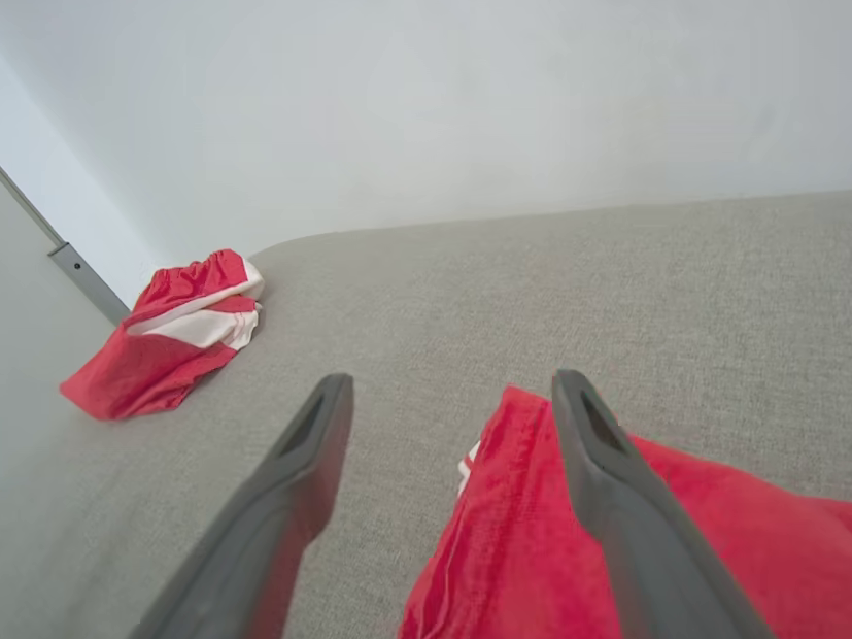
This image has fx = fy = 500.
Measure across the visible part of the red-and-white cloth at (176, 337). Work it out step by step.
Actual span ≈ 18.4 cm
Edges: (108, 419), (243, 258)
Span in the image = √((243 - 108)² + (419 - 258)²) = 210 px
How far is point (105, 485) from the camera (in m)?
0.330
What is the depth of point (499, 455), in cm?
17.9
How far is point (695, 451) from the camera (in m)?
0.193
